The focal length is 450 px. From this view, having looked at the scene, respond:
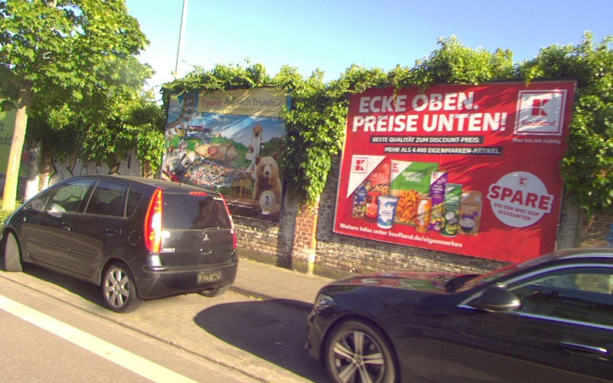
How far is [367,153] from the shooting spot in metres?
7.83

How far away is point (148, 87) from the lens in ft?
33.1

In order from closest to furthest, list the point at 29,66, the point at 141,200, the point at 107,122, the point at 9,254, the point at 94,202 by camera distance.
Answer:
the point at 141,200, the point at 94,202, the point at 9,254, the point at 29,66, the point at 107,122

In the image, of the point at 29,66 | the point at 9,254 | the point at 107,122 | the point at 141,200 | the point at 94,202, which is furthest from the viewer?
the point at 107,122

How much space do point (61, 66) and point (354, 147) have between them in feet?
18.1

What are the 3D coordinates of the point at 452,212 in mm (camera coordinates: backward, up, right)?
(-6967, -312, 2292)

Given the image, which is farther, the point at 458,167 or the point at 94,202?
the point at 458,167

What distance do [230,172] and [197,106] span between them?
1801mm

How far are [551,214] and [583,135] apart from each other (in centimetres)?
110

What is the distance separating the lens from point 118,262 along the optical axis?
18.1 ft

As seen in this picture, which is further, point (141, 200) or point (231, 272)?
point (231, 272)

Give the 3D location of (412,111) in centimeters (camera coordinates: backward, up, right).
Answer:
(-742, 128, 175)

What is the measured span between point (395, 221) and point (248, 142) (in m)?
3.57

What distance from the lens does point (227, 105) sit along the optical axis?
31.8ft

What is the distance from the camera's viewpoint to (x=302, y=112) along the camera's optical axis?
334 inches

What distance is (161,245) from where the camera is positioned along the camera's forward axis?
17.0 feet

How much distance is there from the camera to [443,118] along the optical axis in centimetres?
713

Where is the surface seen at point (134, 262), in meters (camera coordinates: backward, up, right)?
(-5.05, -0.76, -1.92)

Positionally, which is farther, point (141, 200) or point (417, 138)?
point (417, 138)

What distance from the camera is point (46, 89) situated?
879 cm

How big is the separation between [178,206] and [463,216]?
4207 mm

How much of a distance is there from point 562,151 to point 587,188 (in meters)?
0.64

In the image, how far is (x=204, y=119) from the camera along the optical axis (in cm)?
1002
